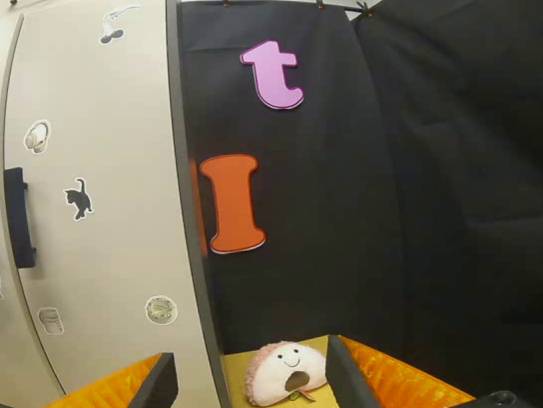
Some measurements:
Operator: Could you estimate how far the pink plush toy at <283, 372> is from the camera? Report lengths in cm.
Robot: Its depth is about 64.6 cm.
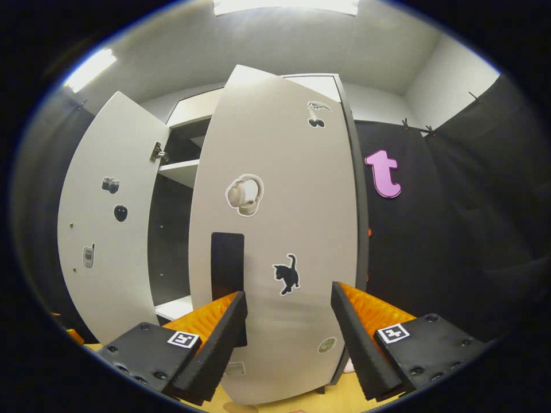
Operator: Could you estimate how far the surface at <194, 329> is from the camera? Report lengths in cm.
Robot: Its depth is about 7.7 cm.
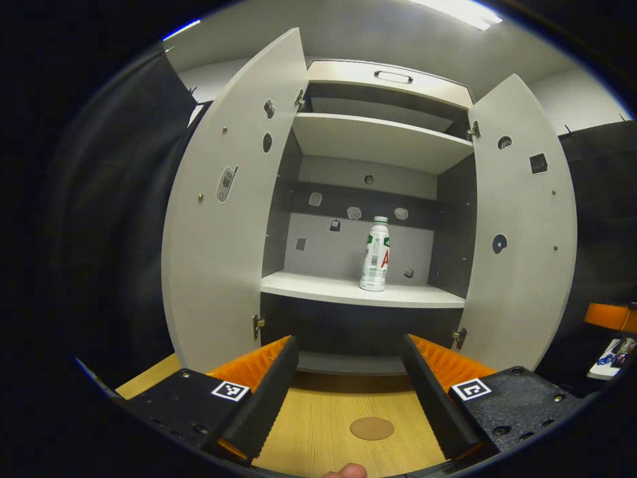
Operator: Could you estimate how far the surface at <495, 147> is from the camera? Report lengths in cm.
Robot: Its depth is about 28.2 cm.
